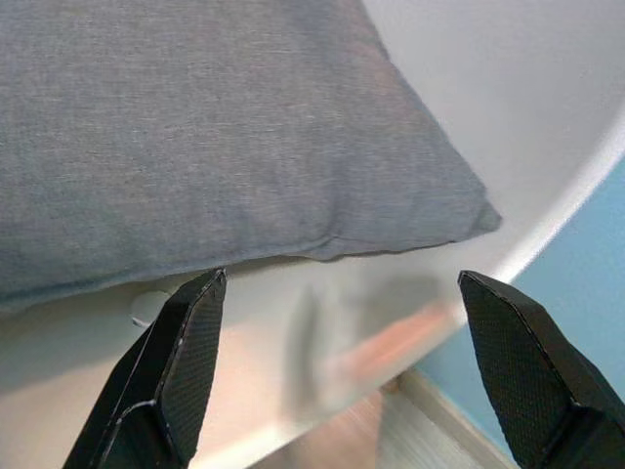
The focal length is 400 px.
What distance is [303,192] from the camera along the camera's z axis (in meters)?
0.20

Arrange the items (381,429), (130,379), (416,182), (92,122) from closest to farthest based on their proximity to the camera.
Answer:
(130,379) → (92,122) → (416,182) → (381,429)

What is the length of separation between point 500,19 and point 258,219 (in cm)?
18.7

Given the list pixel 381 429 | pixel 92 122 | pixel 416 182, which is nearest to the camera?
pixel 92 122

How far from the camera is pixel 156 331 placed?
8.1cm

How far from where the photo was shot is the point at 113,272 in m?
0.17

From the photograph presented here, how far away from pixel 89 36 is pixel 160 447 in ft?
0.57

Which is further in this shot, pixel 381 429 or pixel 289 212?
pixel 381 429

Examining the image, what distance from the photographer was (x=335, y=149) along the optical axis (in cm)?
20.5

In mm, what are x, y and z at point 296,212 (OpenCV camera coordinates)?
(-8, -9, 196)

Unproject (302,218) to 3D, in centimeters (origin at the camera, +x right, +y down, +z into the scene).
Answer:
(-0.5, -0.6, 19.8)

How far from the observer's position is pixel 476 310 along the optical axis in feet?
0.35

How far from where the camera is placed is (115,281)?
179mm

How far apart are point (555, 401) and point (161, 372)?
0.07 metres

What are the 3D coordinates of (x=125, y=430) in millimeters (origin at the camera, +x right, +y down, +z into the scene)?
(-30, 32, 64)

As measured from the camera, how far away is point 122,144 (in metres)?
0.17

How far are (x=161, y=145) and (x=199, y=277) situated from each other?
0.09 meters

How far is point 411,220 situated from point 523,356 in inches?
6.02

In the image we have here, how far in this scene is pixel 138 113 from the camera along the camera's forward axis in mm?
170

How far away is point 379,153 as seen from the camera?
0.707 ft

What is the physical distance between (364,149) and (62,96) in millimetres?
139

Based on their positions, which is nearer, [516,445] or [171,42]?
[516,445]
